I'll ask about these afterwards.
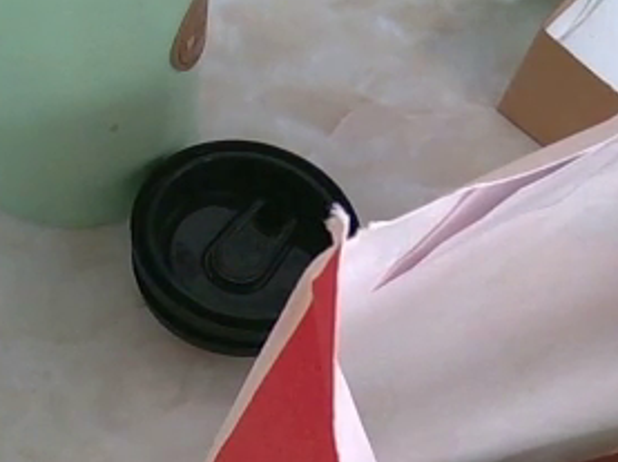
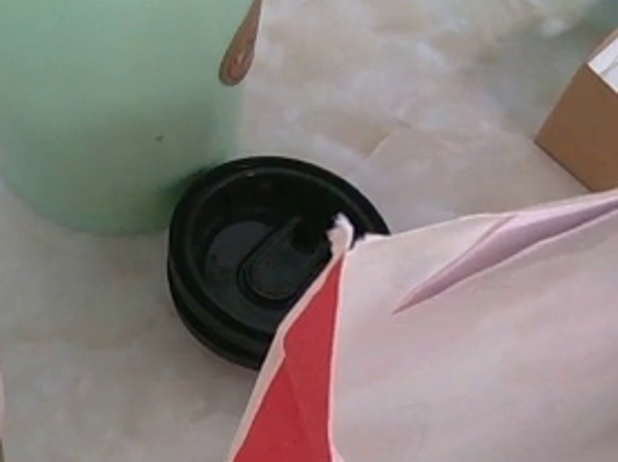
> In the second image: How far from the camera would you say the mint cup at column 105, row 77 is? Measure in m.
0.298 m.
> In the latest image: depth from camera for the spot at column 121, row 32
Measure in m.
0.282 m.
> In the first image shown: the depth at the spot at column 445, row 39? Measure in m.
0.467 m.
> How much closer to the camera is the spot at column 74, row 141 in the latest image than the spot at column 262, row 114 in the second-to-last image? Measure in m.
0.095 m.
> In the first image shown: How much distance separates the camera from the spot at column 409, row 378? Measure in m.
0.213 m.
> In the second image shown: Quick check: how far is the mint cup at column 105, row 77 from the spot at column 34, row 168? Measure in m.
0.071 m.
